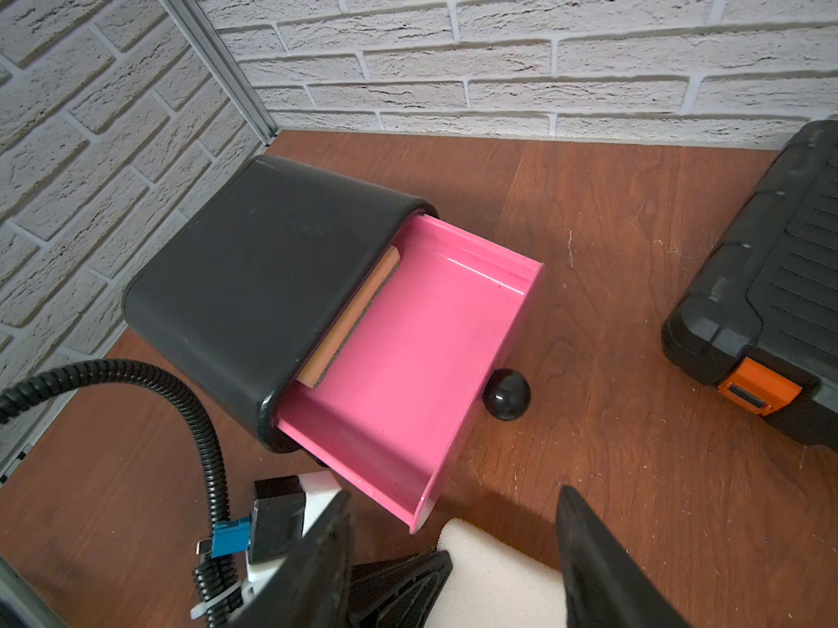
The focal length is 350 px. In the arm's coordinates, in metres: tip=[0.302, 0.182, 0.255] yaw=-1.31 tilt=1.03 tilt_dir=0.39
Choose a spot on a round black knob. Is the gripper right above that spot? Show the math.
Round black knob: pixel (508, 389)
Where the gripper would land: (520, 533)
Error right in the picture: about 0.006 m, after correcting for the viewing angle (in raw pixels, the point is left of the landing spot)
Error up in the picture: about 0.076 m
Picture right, in the arm's axes = (cos(yaw), sin(yaw)) = (cos(-1.31), sin(-1.31)) = (0.258, -0.966)
Picture up, in the arm's axes = (-sin(yaw), cos(yaw)) = (0.966, 0.258)
Move = error right * picture right + error up * picture up = 0.006 * (0.258, -0.966) + 0.076 * (0.966, 0.258) = (0.075, 0.014) m
Goal = tip + move = (0.302, 0.182) + (0.075, 0.014) = (0.377, 0.196) m
Distance to move = sqrt(0.075^2 + 0.014^2) = 0.076 m
Lined up (within 0.02 m)? 0.076 >= 0.02, so no
